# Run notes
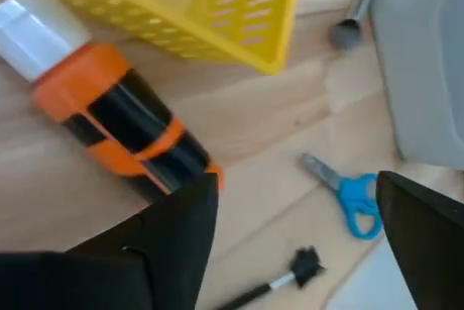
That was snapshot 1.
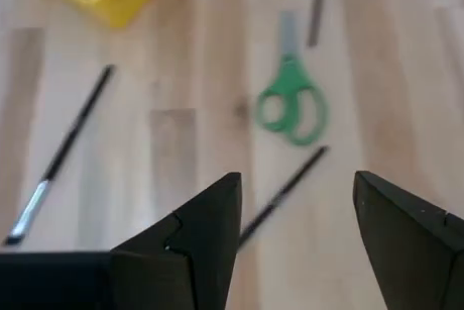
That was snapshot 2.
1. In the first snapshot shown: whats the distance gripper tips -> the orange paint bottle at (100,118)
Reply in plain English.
About 7.4 centimeters from the orange paint bottle at (100,118).
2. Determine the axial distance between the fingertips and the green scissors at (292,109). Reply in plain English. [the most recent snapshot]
It's 16.2 centimeters.
